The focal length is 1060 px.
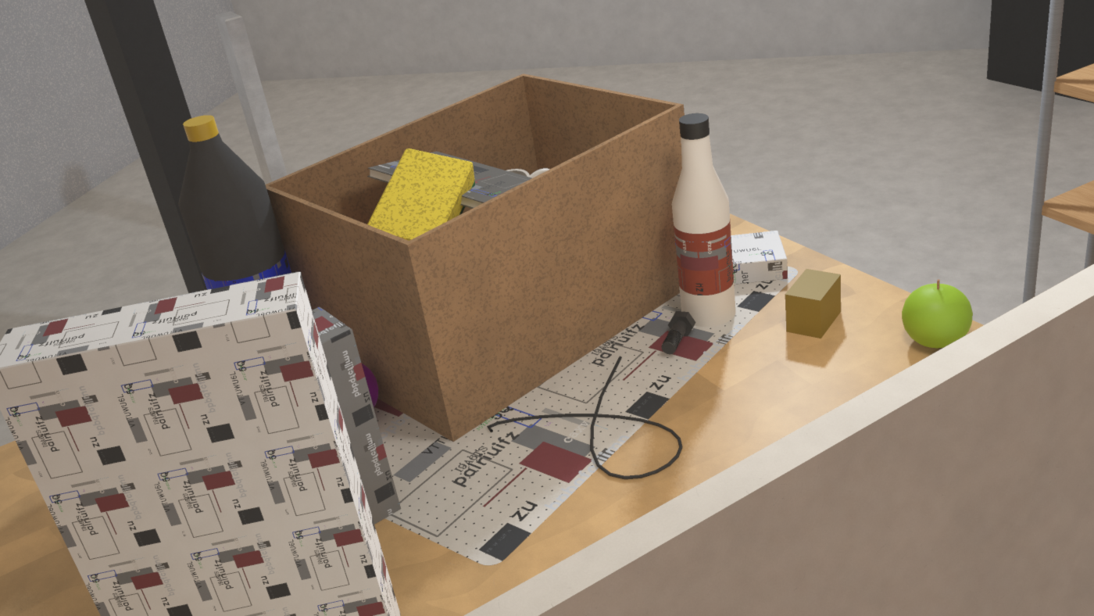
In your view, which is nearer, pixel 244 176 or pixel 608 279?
pixel 244 176

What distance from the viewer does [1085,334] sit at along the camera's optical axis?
0.58 meters

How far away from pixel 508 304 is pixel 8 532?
531 millimetres

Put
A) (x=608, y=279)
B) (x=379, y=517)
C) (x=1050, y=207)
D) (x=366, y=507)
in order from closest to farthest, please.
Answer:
(x=366, y=507)
(x=379, y=517)
(x=608, y=279)
(x=1050, y=207)

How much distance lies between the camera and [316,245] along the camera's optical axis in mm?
1085

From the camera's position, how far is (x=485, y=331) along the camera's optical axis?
1.04 meters

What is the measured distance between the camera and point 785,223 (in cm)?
290.8

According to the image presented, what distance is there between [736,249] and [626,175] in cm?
20.9

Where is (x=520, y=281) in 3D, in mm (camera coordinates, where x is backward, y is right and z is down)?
(-1057, -27, -26)

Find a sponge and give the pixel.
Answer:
[423, 194]

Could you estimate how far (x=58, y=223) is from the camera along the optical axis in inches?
145.23

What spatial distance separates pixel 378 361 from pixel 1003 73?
10.145ft

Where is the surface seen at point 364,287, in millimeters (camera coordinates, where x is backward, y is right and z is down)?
(-1047, -179, -20)

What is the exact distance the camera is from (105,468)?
69.3 cm

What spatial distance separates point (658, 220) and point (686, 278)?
0.249 feet

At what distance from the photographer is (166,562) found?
2.415 feet

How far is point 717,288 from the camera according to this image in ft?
3.77

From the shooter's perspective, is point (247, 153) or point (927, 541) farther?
point (247, 153)
